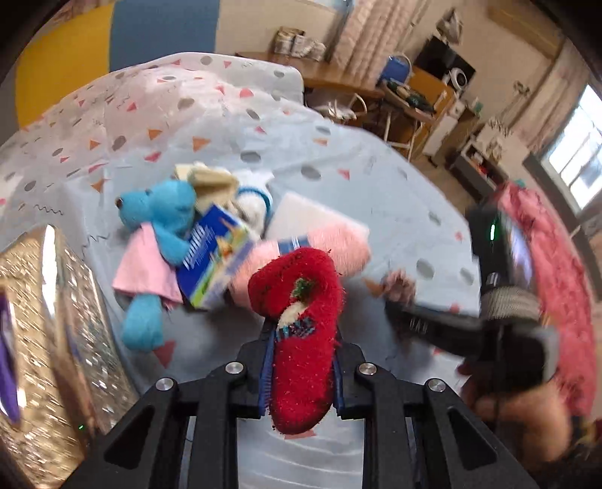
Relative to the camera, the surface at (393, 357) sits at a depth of 0.216m.
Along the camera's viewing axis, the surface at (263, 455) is 0.139m out.
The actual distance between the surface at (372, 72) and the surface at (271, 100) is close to 1.058m.
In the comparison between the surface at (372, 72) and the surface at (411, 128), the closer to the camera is the surface at (372, 72).
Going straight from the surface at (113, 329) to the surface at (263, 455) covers 0.171m.
